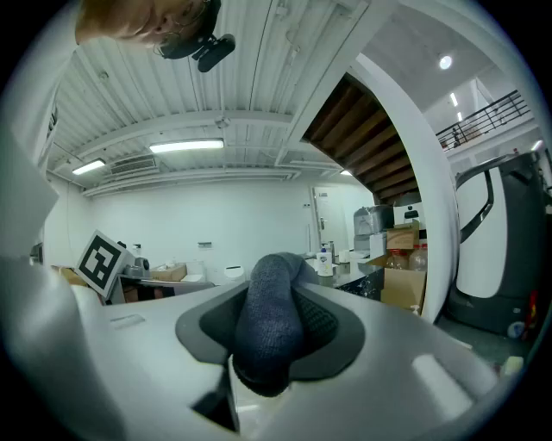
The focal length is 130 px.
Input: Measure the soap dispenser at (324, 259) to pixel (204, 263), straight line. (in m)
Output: Approx. 2.72 meters.
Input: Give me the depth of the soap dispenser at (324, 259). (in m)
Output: Approx. 0.73 meters.
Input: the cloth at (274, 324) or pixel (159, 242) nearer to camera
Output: The cloth at (274, 324).
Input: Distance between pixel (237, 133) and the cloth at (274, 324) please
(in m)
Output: Approx. 2.56 meters.
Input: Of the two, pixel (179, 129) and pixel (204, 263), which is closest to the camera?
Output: Pixel (179, 129).
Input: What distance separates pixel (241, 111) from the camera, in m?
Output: Approx. 1.54 meters.
